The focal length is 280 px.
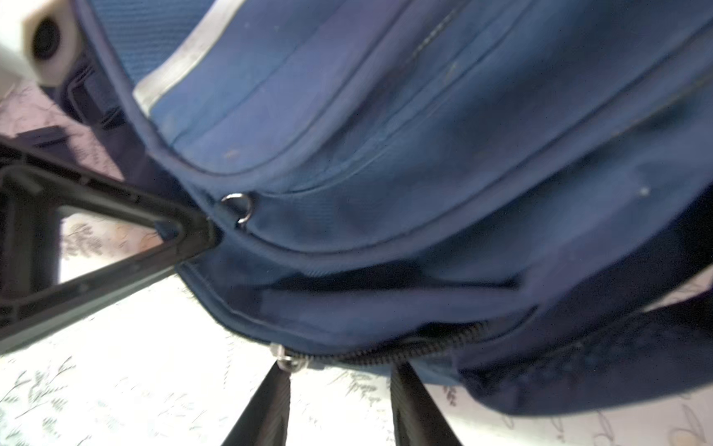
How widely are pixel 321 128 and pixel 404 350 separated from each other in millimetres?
73

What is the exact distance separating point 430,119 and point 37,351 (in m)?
0.29

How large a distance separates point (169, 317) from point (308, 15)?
0.18m

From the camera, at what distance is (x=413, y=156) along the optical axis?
2.56 inches

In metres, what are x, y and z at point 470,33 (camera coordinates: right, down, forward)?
(0.021, -0.034, 0.053)

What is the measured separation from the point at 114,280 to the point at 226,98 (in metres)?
0.08

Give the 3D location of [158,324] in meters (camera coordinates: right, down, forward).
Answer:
(-0.123, 0.059, 0.168)

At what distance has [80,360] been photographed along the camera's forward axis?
177 mm

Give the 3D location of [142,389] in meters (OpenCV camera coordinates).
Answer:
(-0.132, 0.096, 0.167)

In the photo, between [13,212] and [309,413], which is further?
[309,413]

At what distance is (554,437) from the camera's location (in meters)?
0.13

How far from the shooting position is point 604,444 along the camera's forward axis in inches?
4.93

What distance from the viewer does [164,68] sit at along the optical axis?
0.07 m

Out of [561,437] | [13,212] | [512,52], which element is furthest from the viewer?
[561,437]

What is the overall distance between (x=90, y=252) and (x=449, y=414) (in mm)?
240

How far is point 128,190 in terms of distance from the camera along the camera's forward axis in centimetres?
10.2

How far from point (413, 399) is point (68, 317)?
0.387 feet

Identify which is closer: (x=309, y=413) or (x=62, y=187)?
(x=62, y=187)

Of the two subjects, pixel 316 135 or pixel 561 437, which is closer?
pixel 316 135

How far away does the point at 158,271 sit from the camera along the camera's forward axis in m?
0.11

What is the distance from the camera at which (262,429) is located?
64 mm

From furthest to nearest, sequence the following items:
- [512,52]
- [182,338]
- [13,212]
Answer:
[182,338] → [13,212] → [512,52]

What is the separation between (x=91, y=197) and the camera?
3.79 inches
